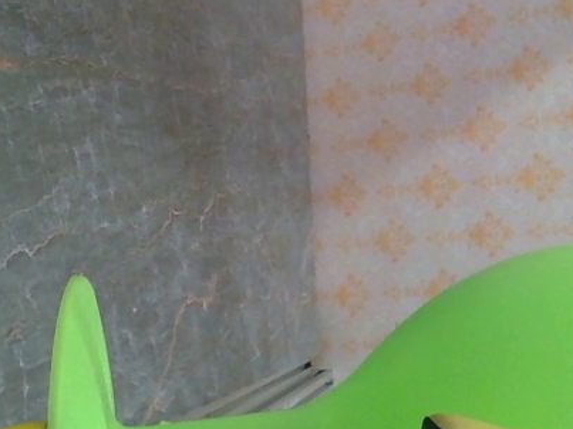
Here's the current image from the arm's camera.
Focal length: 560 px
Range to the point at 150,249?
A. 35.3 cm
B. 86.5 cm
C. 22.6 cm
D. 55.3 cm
A. 35.3 cm
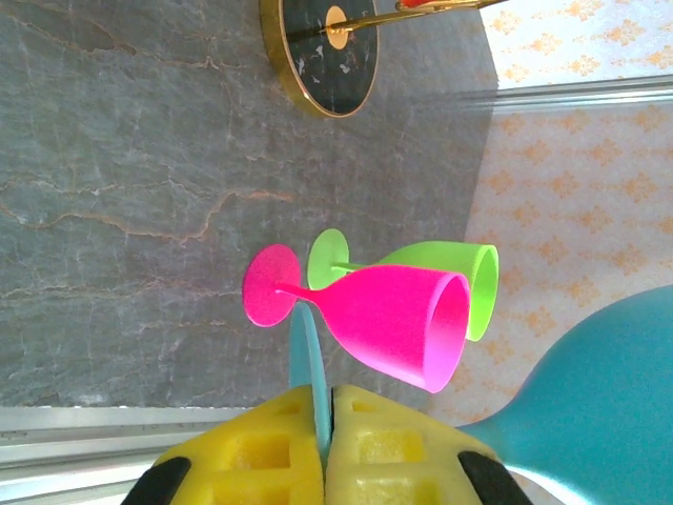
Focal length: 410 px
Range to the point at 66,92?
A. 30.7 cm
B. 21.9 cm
B. 21.9 cm
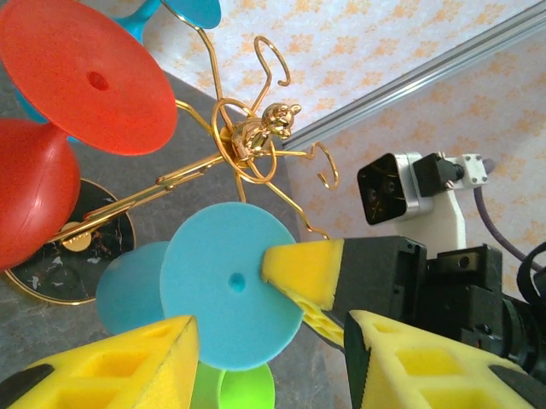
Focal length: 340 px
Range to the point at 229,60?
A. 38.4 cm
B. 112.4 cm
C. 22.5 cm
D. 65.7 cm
D. 65.7 cm
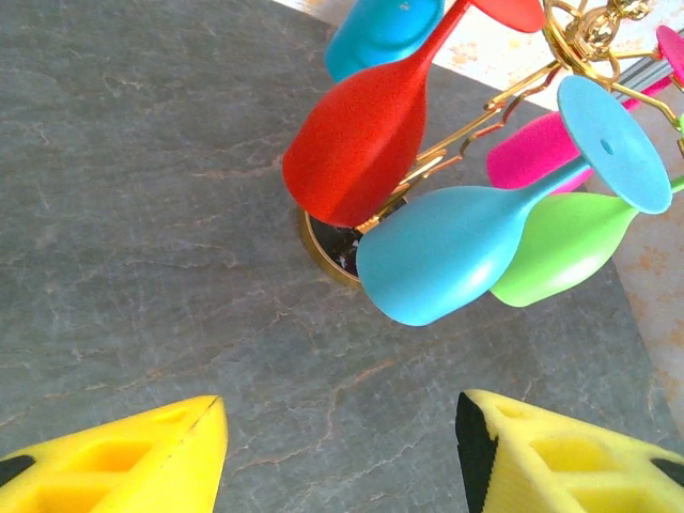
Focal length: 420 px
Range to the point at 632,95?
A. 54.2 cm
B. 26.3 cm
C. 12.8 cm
B. 26.3 cm
